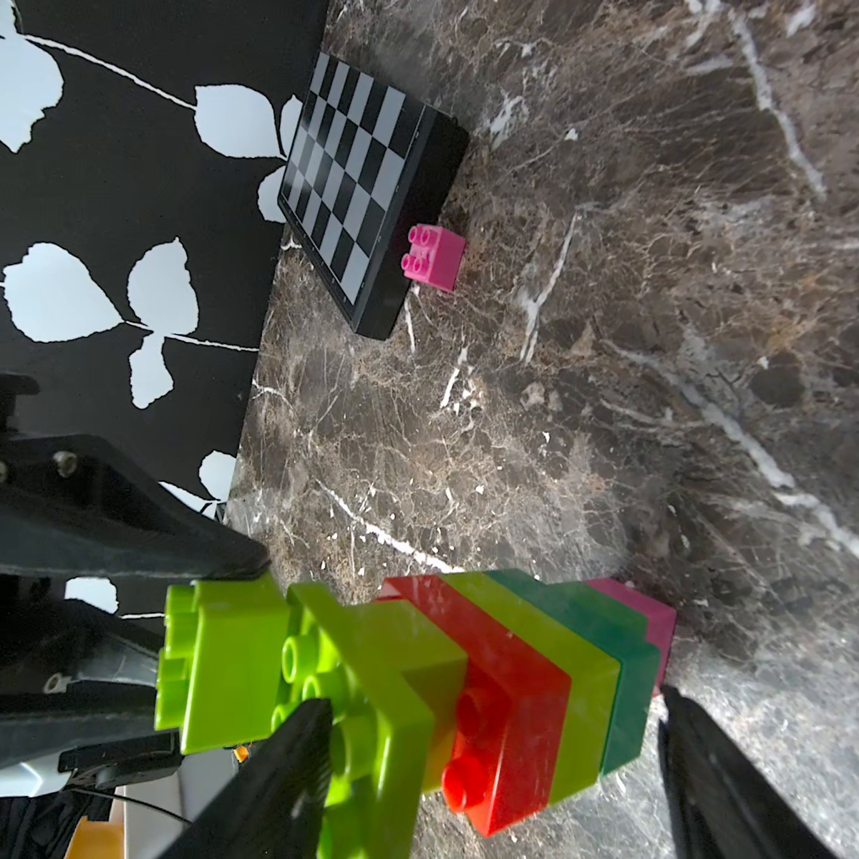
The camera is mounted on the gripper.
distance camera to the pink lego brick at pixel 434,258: 29.1 cm
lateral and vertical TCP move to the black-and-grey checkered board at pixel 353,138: 11.3 cm to the left, 11.8 cm up
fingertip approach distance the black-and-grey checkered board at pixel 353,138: 37.2 cm
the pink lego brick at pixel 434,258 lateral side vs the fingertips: Left
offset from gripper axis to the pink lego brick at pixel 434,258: 3.8 cm to the left, 5.1 cm up
